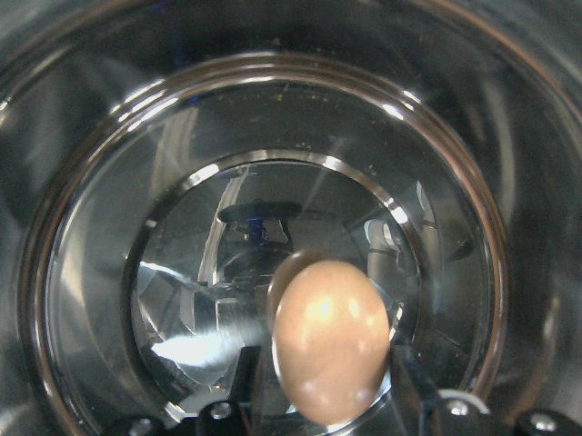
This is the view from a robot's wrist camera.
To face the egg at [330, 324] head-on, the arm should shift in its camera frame up.
